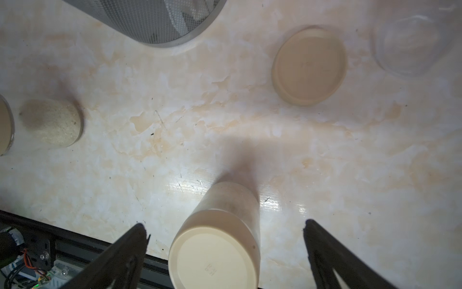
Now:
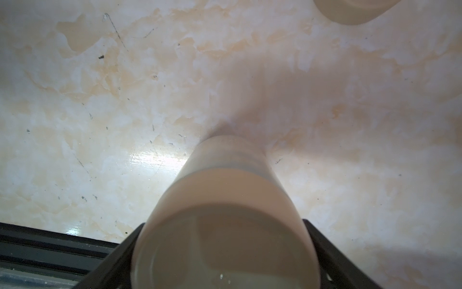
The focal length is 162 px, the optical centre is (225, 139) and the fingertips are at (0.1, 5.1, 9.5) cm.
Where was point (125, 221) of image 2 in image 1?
[162, 241]
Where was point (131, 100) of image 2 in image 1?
[168, 158]
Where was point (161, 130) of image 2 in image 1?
[186, 177]
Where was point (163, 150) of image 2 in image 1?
[187, 190]
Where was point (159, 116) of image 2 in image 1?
[184, 168]
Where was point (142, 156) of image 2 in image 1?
[174, 195]
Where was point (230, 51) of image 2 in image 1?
[227, 127]
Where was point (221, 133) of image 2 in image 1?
[224, 180]
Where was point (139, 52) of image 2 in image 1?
[173, 130]
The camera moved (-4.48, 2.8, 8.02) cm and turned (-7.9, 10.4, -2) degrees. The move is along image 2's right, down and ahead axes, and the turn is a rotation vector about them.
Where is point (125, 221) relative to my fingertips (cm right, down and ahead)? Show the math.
Match in image 1: (162, 241)
Lens distortion: small
With the camera's turn undone = (162, 241) rotated by (7.9, -10.4, 2) degrees = (128, 217)
Disparity in y = 217 - 221 = -4 px, too small to triangulate
Estimated depth: about 19.7 cm
Right of the camera: about -12.1 cm
Down from the camera: about 9.4 cm
From the fingertips = (right, down, depth) - fingertips = (-12.1, 9.4, 19.7) - (0.1, 5.1, 9.5) = (-12.2, 4.3, 10.2) cm
Would the fingertips close on that exact spot? no
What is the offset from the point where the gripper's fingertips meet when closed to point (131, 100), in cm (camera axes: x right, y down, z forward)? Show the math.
Match in image 1: (168, 158)
Lens distortion: small, but non-square pixels can throw off triangulation
Estimated depth: about 16.9 cm
Right of the camera: about -9.8 cm
Down from the camera: about -3.8 cm
From the fingertips = (right, down, depth) - fingertips = (-9.8, -3.8, 16.9) - (0.1, 5.1, 9.5) = (-9.9, -8.9, 7.4) cm
Would the fingertips close on that exact spot? no
